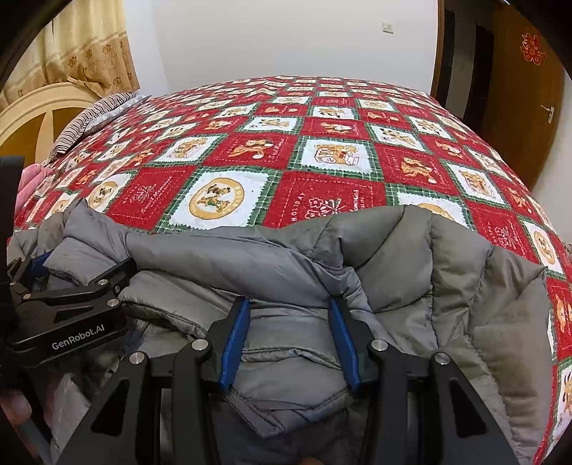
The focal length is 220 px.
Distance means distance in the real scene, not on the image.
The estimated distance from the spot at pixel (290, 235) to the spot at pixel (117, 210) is 8.1 inches.
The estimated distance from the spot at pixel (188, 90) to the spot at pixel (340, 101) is 34.7 inches.
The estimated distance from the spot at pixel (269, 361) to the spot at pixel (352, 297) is 2.1 inches.
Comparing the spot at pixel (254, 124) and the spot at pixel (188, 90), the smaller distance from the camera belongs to the spot at pixel (254, 124).
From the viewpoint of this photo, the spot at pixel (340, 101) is 15.9 inches away.
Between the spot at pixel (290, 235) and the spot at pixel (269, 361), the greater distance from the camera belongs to the spot at pixel (290, 235).
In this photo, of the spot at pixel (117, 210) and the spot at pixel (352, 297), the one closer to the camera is the spot at pixel (352, 297).
